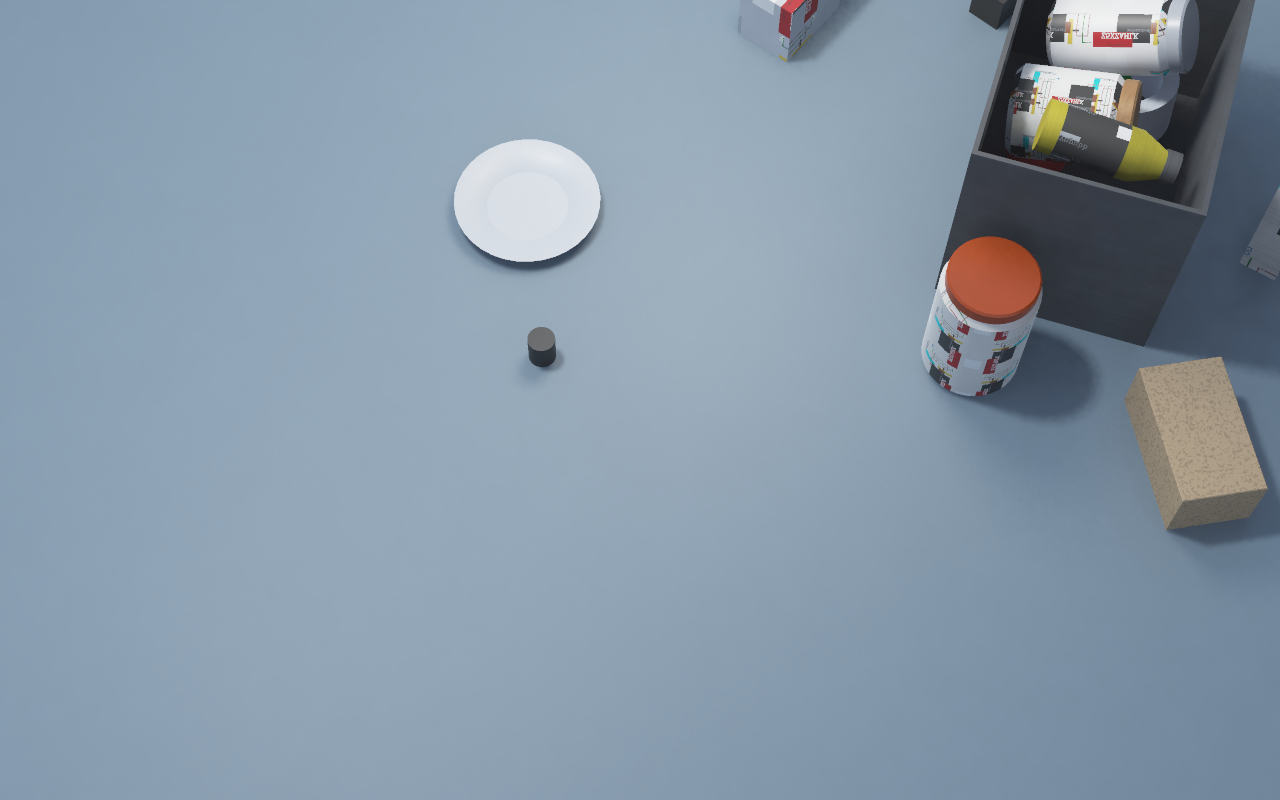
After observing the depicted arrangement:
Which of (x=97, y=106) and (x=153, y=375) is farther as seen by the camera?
(x=97, y=106)

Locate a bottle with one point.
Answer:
(1104, 145)

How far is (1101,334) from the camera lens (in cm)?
182.0

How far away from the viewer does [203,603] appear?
1.69 meters

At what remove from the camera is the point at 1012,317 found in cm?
166.9

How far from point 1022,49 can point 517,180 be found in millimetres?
527

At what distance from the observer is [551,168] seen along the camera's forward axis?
1894mm

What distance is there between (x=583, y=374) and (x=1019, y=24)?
568 mm

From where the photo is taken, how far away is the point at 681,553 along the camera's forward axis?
1.71 m

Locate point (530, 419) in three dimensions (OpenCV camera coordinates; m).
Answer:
(-0.099, 0.018, 1.775)

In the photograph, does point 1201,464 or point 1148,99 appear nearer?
point 1201,464

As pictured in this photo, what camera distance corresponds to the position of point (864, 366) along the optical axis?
1.80 metres

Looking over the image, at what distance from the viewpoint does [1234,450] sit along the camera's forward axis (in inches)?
66.83

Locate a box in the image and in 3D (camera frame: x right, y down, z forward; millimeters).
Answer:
[1194, 443], at (482, 38, 1700)

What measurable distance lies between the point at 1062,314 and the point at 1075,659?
0.33 meters

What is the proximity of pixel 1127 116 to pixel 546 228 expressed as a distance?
21.46 inches

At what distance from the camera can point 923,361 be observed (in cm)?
179.8

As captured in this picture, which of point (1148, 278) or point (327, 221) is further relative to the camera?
point (327, 221)

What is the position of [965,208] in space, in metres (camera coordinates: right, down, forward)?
(0.286, -0.168, 1.718)
